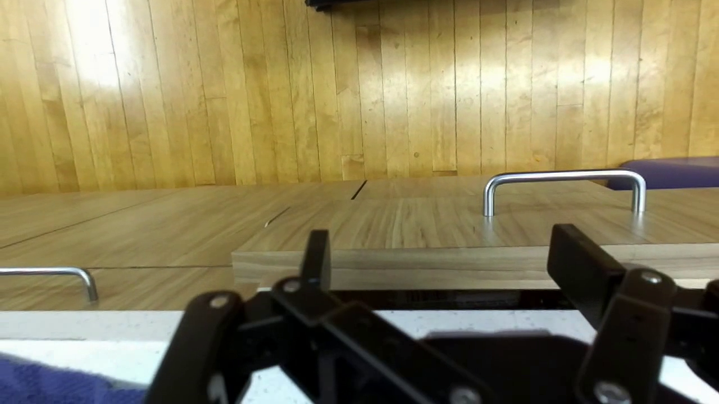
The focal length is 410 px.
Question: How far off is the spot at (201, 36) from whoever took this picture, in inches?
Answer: Roughly 40.9 in

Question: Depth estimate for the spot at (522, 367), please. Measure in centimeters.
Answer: Roughly 8.5 cm

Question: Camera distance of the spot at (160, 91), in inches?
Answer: Roughly 42.5 in

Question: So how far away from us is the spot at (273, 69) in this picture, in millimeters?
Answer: Roughly 1033 mm

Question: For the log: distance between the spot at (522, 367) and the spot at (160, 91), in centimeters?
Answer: Roughly 118.8 cm

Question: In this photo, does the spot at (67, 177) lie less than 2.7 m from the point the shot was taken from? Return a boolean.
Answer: True

